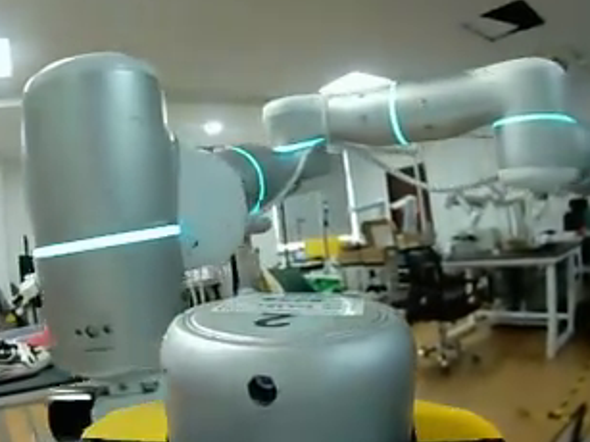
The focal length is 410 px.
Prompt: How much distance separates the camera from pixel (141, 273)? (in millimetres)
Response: 209 millimetres

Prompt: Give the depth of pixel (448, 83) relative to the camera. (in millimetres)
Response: 525 millimetres

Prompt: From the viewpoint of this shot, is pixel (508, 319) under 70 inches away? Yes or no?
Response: No

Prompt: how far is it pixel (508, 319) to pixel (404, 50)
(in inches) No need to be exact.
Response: 102 inches

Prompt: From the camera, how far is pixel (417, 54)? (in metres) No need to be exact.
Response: 3.40 metres

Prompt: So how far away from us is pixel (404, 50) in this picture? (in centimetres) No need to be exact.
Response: 331 centimetres

